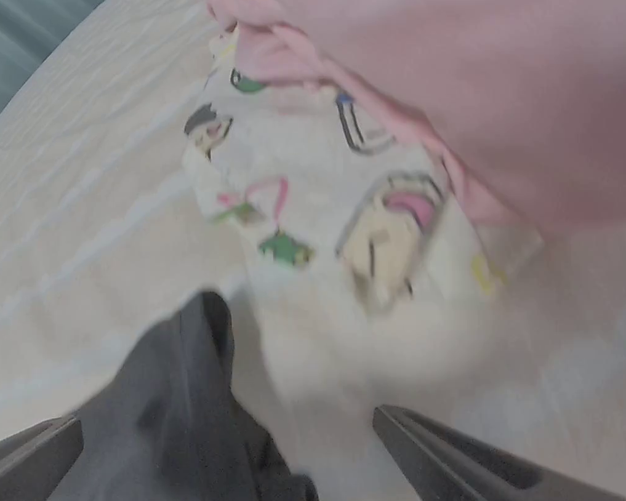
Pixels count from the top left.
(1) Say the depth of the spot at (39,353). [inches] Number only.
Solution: 6.1
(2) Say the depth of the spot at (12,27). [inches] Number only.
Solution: 27.9
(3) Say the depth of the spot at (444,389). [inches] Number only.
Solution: 3.6
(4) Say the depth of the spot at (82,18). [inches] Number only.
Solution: 33.2
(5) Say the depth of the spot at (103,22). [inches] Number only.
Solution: 18.5
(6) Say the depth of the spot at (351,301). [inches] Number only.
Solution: 4.3
